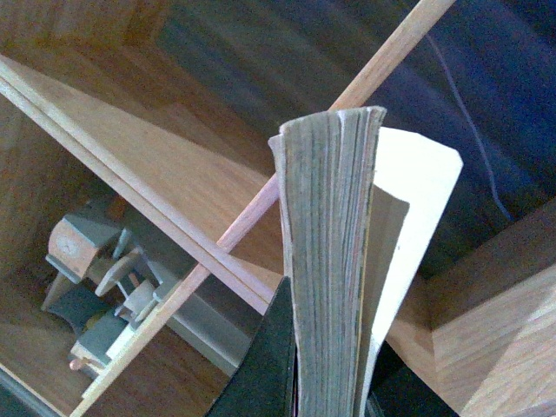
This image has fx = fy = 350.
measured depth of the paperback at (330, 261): 0.07 m
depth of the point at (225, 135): 0.54 m
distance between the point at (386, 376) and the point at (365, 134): 0.05 m
